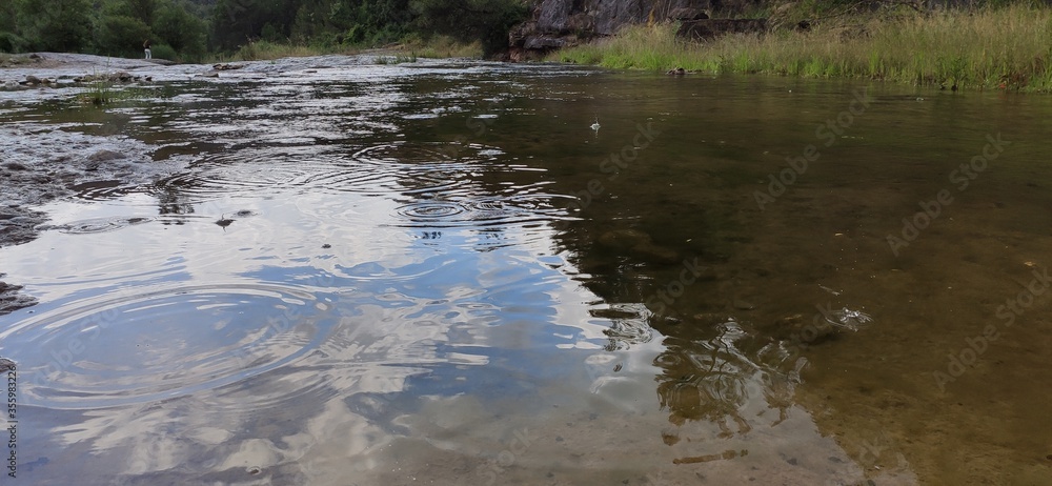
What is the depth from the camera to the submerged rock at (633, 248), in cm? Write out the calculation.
Opposite edges: (599, 236), (680, 258)
Actual size across the view: about 34.6 cm
Size in the image = sqrt((680 - 599)^2 + (258 - 236)^2) = 84 px
Focal length: about 650 px
Distance = focal length * actual size / size in the image = 650 * 34.6 / 84 = 267.7 cm
